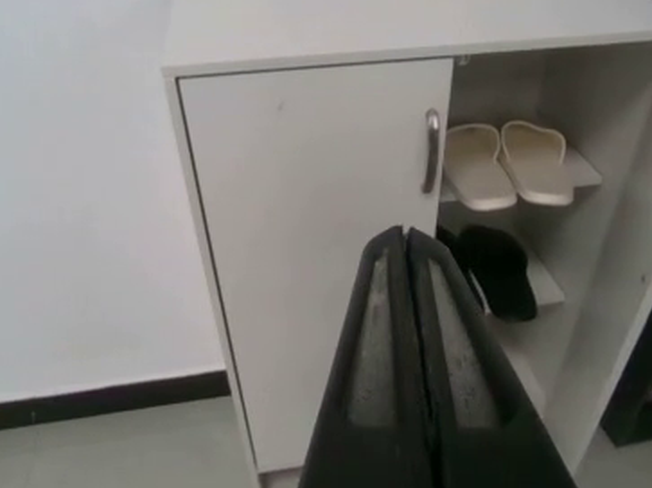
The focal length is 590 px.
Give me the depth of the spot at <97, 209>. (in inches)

Approximately 38.7 inches

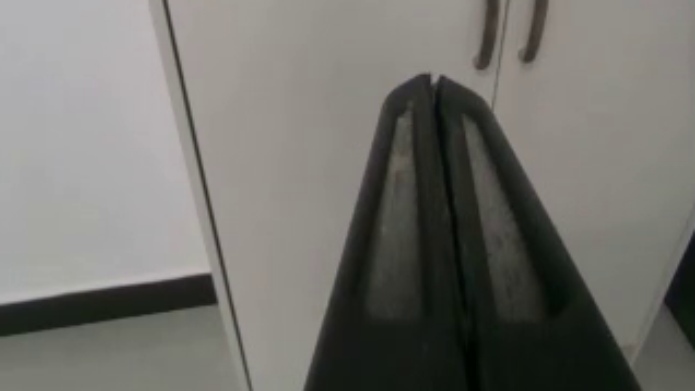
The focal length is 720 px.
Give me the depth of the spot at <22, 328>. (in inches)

Approximately 49.0 inches

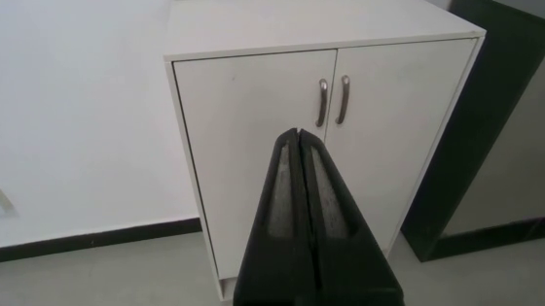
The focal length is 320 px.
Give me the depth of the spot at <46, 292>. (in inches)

Approximately 42.2 inches

